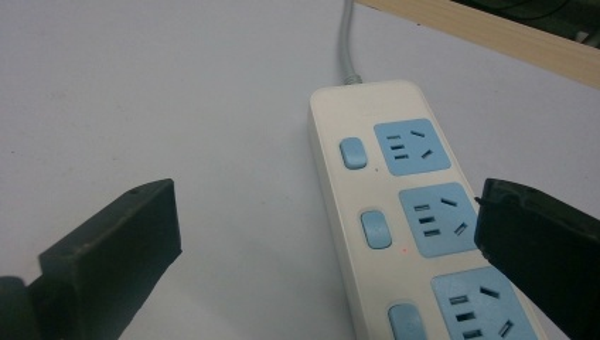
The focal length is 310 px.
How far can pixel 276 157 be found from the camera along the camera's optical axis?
19.6cm

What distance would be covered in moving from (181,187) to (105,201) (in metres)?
0.043

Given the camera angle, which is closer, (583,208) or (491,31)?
(583,208)

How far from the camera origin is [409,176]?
15.7 cm

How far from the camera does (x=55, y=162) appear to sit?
19.0 centimetres

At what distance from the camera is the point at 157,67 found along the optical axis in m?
0.237

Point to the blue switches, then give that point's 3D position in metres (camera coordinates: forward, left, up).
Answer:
(375, 228), at (0.142, -0.035, -0.027)

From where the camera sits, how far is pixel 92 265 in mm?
59

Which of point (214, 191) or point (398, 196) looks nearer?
point (398, 196)

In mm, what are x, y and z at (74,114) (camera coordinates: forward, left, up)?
(211, 155, 38)

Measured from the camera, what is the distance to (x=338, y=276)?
6.27 inches

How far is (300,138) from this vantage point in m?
0.206

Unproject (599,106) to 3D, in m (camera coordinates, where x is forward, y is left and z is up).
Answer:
(0.227, -0.222, 0.046)

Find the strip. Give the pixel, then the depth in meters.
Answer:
[396, 206], 0.149 meters

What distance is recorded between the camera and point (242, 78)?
233 mm

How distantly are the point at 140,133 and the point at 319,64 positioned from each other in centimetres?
14.1

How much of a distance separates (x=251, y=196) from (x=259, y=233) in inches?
0.92

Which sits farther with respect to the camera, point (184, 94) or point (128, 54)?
point (128, 54)

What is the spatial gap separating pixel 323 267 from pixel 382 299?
1.62 inches
